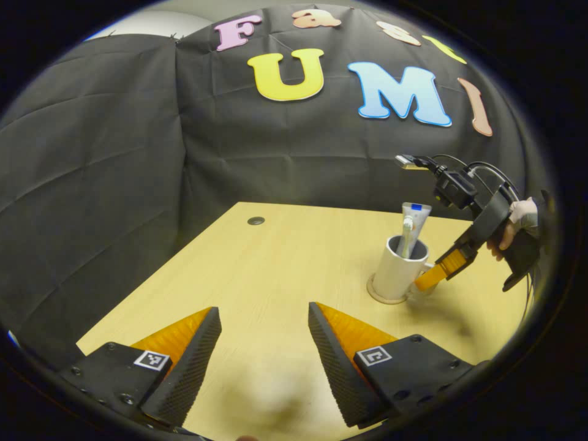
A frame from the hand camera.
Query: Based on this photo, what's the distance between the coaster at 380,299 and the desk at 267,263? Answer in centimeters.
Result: approx 26.9 cm
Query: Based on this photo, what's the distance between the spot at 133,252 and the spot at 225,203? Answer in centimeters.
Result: approx 54.6 cm
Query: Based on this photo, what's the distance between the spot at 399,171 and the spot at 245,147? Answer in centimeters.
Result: approx 65.1 cm
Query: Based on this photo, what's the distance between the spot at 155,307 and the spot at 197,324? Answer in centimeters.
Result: approx 31.7 cm
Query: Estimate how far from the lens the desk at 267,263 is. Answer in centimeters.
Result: 44.7 cm or so.
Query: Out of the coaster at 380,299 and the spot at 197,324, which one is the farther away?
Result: The coaster at 380,299 is deeper.
